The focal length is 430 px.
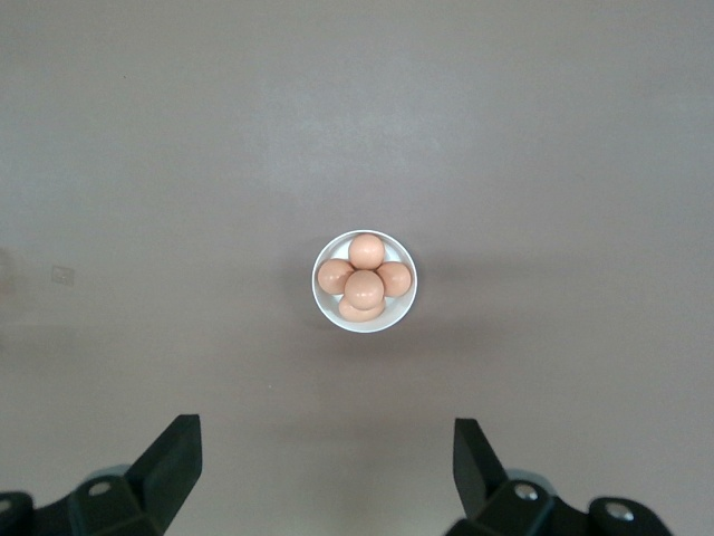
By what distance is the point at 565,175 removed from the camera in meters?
0.507

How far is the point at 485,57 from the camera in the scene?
0.488m

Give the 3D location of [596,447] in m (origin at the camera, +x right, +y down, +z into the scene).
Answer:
(0.311, 0.233, 0.562)

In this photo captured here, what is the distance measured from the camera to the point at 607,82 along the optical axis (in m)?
0.487

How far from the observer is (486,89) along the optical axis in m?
0.494

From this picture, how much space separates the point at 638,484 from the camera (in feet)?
1.862

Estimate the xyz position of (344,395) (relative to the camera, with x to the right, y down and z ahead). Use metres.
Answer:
(-0.021, 0.165, 0.566)

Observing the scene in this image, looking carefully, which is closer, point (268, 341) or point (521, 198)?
point (521, 198)

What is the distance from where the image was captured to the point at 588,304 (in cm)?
53.1

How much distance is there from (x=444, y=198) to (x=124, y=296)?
42.6 centimetres

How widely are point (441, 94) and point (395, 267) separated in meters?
0.207

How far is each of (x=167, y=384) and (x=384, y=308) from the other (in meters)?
0.311

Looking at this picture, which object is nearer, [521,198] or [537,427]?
[521,198]

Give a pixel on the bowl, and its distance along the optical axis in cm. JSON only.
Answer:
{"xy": [324, 307], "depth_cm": 50.5}

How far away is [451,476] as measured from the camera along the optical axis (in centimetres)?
57.8

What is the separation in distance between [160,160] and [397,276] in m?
0.321

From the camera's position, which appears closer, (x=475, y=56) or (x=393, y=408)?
(x=475, y=56)

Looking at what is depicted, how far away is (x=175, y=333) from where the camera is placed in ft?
1.842
